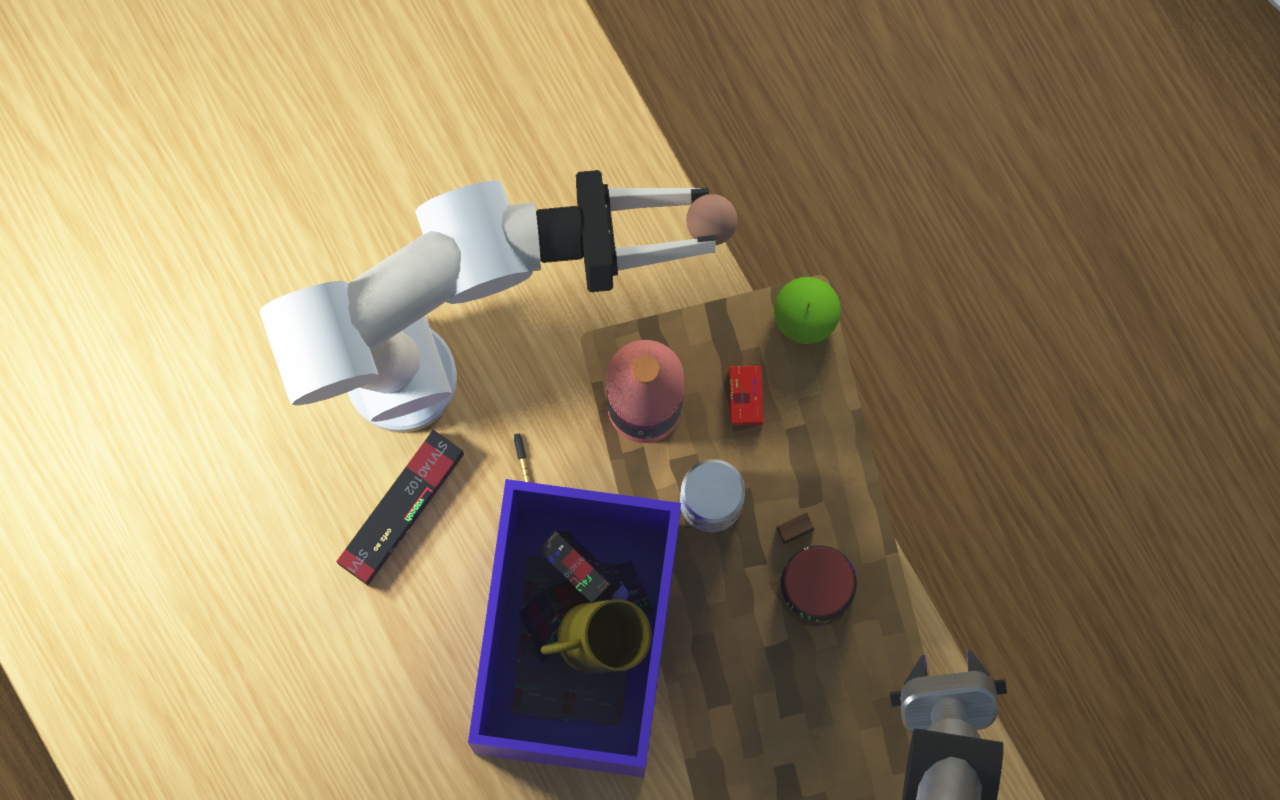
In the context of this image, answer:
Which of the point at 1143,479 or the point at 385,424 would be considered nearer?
the point at 385,424

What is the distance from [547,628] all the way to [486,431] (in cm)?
27.8

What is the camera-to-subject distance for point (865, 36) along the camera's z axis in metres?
6.054

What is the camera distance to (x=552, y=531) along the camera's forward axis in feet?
17.294

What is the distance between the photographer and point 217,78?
17.545 ft

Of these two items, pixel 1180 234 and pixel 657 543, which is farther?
pixel 1180 234

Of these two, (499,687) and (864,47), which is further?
(864,47)

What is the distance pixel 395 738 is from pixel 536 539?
285mm

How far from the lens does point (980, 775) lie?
15.865 ft

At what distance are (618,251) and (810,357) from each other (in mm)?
461

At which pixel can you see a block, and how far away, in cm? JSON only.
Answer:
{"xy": [795, 528], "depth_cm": 524.8}

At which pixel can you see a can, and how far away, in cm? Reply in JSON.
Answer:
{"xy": [712, 495], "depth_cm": 517.0}

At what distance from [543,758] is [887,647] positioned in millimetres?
437

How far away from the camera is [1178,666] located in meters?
5.939

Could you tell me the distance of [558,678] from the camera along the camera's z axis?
523.8 cm

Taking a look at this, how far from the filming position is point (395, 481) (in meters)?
5.244

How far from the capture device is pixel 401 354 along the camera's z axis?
5.057m

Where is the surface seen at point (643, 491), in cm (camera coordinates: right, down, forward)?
(0.4, 10.8, 528.1)

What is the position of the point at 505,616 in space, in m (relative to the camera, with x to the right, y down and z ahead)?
(-0.157, 0.253, 5.258)
